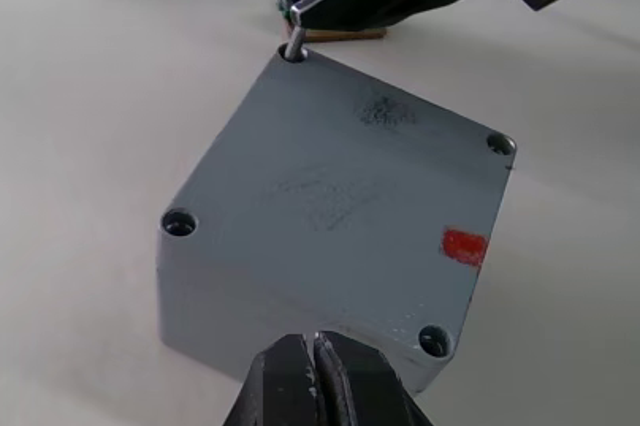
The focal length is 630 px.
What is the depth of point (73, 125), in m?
0.222
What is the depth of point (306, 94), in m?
0.165
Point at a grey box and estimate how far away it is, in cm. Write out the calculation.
Location: (336, 211)
Opposite edges: (191, 178), (469, 297)
Size in pixels = √((469 - 191)² + (297 - 178)²) = 302 px
True size ≈ 7.0 cm
Depth = focal length · true size / size in pixels = 630 · 7.0 / 302 = 14.6 cm
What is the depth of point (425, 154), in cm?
16.1
